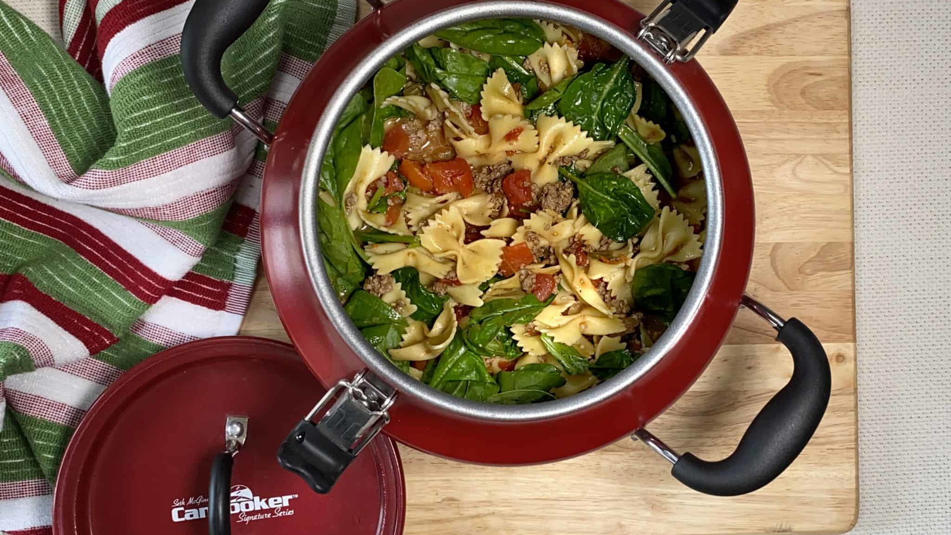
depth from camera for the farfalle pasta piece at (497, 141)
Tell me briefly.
Approximately 27.7 inches.
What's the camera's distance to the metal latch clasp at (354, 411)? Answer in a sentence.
It's 24.2 inches away.
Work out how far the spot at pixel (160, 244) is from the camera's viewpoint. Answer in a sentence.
I'd estimate 28.3 inches.
